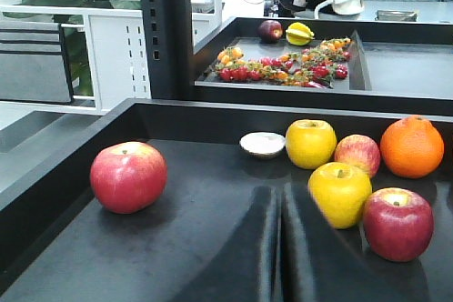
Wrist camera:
> If I drew a straight line from the yellow apple seen at (310,139) to the red apple seen at (128,176), how long would it be?
26.9 cm.
> Does the yellow apple seen at (310,139) measure less than 5 cm from side to side? (Y/N)
N.
> For this image, determine the depth of the red apple seen at (128,176).
56.2 cm.
